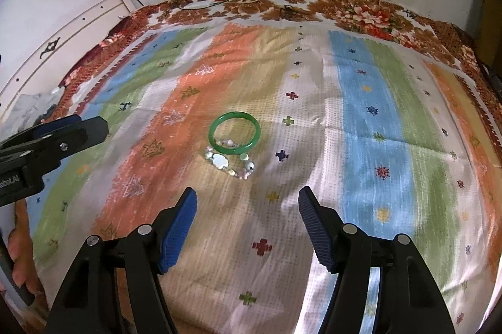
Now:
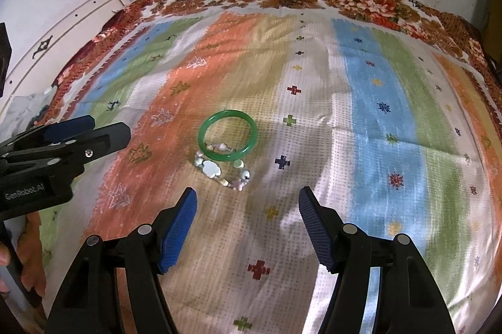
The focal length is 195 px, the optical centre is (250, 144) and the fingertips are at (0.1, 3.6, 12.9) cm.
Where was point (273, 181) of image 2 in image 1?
[274, 171]
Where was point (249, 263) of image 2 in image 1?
[254, 241]
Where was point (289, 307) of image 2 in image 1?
[290, 281]
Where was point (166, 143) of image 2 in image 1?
[178, 139]
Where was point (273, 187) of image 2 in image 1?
[274, 175]
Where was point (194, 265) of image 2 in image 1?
[203, 244]
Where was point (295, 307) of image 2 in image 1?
[295, 280]
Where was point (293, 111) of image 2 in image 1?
[291, 113]
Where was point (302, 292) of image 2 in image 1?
[301, 266]
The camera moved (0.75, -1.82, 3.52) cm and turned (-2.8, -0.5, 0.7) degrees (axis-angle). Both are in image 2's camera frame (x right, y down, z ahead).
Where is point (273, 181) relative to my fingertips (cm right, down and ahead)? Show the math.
In image 1: (274, 171)
Lens distortion: small
Corrected for the turn = (274, 171) rotated by (2.8, 0.5, -0.7) degrees = (276, 161)
Shift in y = 161 − 181 = -20 px
Pixels from centre = 161 − 144 = 17 px
Depth = (focal length × move down − pixels from centre × move ahead) / shift = (195 × (-1.82) − 17 × 3.52) / (-20) = (-354.9 − 59.84) / (-20) = -414.74 / (-20) = 20.7 cm
Right of the camera = (x − centre x) × depth / focal length = (273 − 250) × 20.7 / 195 = 2.4 cm
Down from the camera = (y − centre y) × depth / focal length = (181 − 144) × 20.7 / 195 = 3.9 cm
Offset = (right, down, depth) − fingertips = (2.4, 3.9, 20.7) − (0.1, 3.6, 12.9) = (2.3, 0.3, 7.8) cm
If I closed now, would that point be between the fingertips? no
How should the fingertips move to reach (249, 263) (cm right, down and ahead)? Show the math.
In image 1: (254, 241)
Lens distortion: too large to triangulate
Estimated depth ≈ 15.7 cm
Right of the camera ≈ -0.1 cm
Down from the camera ≈ 11.0 cm
Offset = (right, down, depth) − fingertips = (-0.1, 11.0, 15.7) − (0.1, 3.6, 12.9) = (-0.2, 7.4, 2.8) cm
If I closed now, would that point be between the fingertips? no
